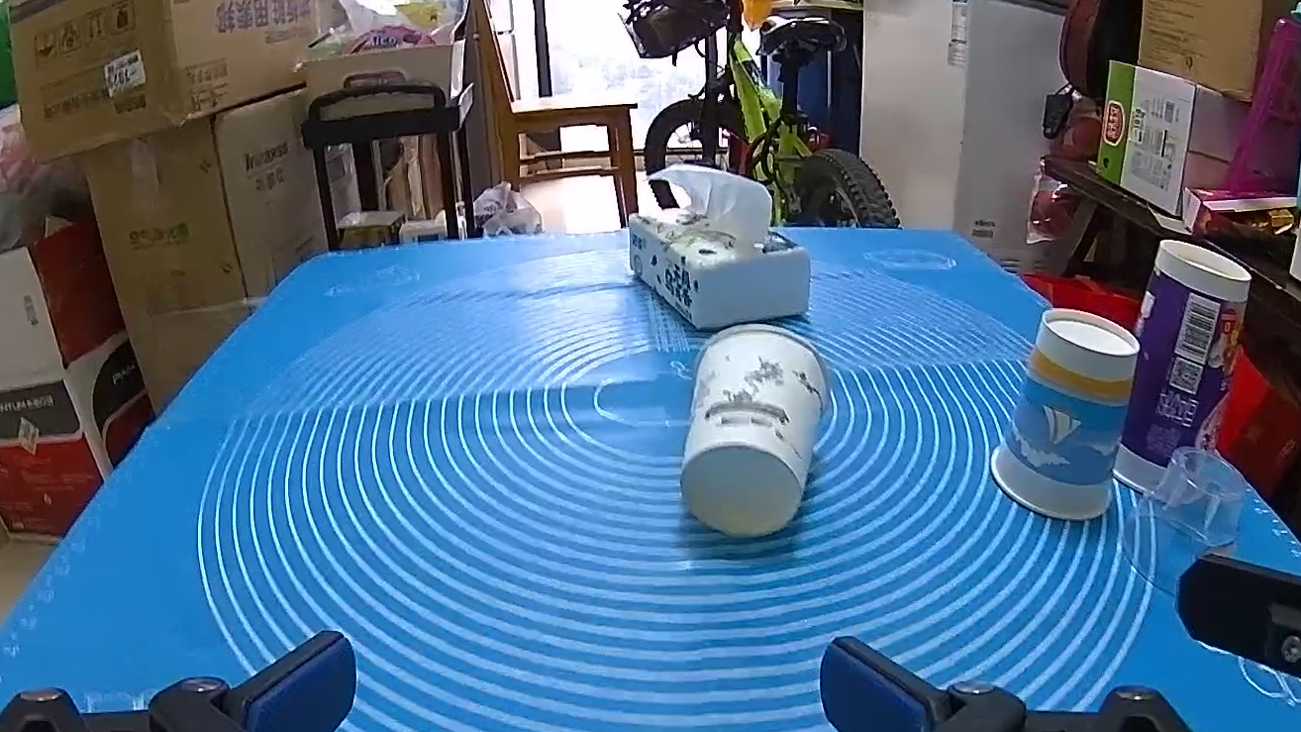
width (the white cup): 50 mm
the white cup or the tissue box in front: the white cup
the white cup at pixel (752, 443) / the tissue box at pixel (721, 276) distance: 207 mm
